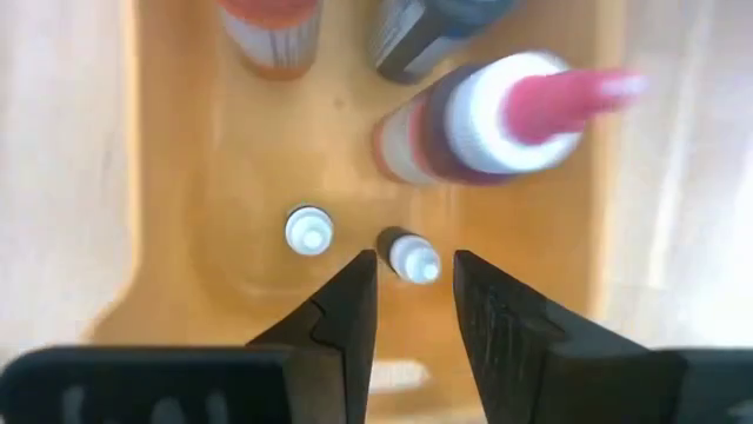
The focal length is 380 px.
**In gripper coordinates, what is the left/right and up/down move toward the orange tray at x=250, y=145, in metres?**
In the end effector's frame, pointing the fingers straight at the orange tray at x=250, y=145 calls for a shift of 0.066 metres to the left and 0.024 metres up.

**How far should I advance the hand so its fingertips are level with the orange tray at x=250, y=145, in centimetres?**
7.3 centimetres from the fingertips.

